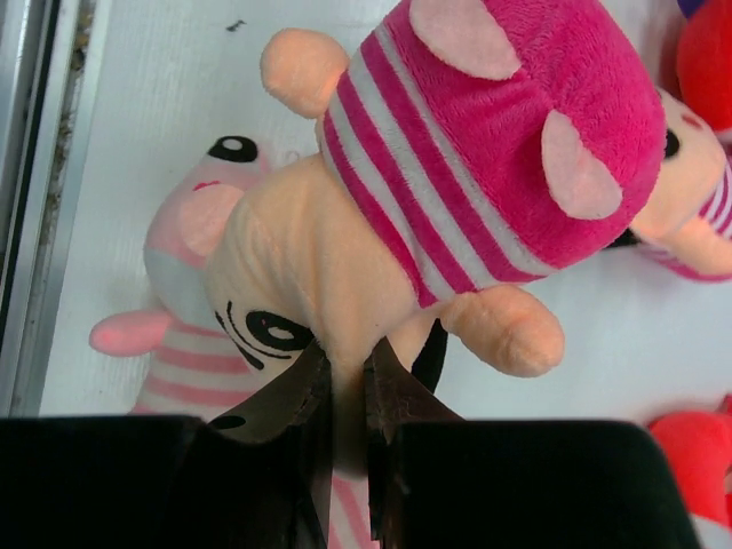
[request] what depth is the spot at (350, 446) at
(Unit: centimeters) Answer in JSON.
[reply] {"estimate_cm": 11.6}
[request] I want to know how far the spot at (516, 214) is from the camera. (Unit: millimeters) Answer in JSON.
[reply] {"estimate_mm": 111}
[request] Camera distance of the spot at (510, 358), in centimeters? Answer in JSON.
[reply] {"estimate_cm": 11.9}
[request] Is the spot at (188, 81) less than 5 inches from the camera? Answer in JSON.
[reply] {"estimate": false}
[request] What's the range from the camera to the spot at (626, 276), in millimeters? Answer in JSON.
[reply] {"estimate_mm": 356}
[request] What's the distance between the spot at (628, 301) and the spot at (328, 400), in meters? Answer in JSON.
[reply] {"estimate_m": 0.330}
